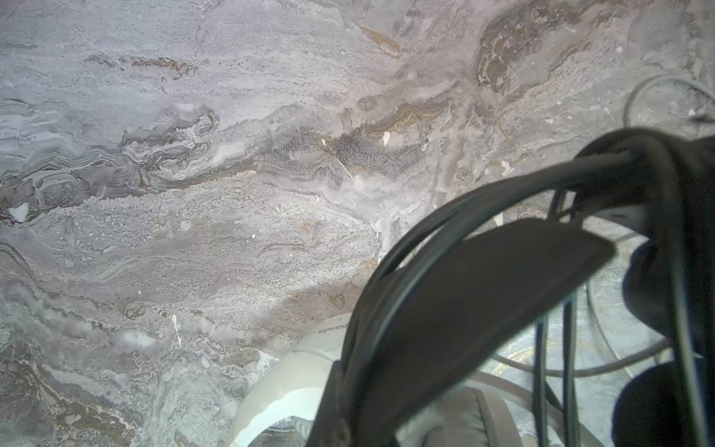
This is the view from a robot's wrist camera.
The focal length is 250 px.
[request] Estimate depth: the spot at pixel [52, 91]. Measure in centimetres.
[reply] Estimated at 27 centimetres.
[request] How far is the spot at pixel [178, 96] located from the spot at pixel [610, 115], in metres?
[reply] Around 0.43 metres, point to point.
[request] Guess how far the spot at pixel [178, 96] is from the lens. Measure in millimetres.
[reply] About 259 millimetres from the camera.
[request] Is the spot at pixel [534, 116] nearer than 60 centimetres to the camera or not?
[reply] yes
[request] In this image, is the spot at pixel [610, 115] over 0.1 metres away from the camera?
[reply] yes
